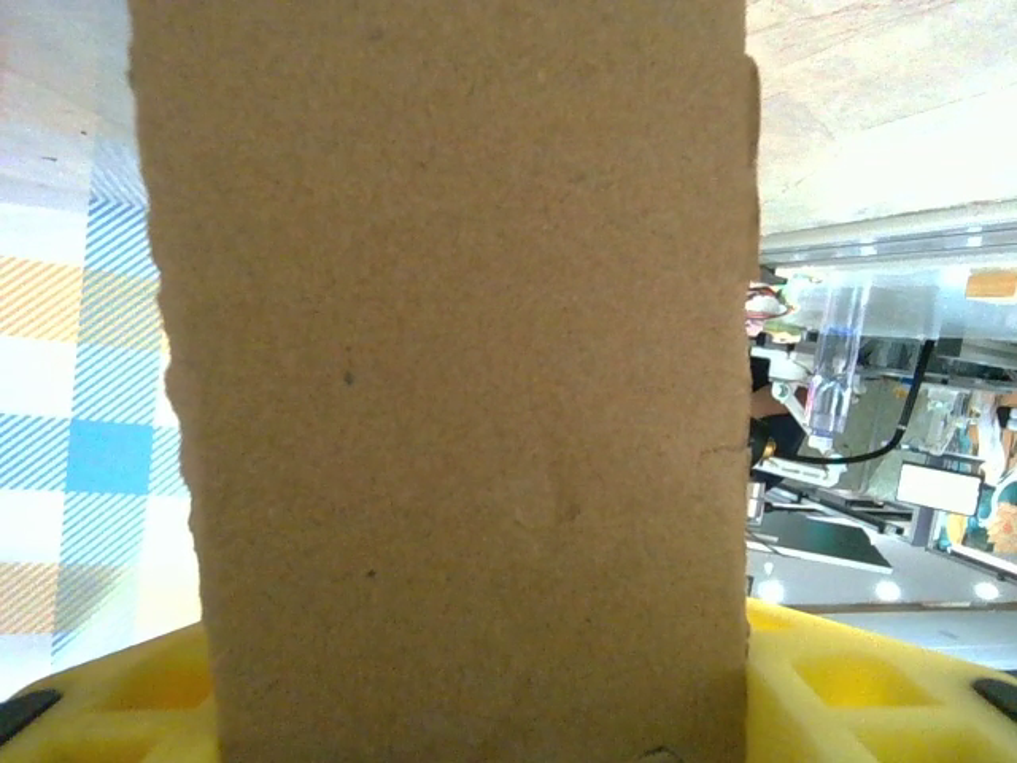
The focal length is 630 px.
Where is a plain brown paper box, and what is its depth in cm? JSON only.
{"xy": [453, 226], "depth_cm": 6.1}
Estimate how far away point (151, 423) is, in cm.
74.3
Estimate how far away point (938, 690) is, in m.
0.062
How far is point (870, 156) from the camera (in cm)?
21.7
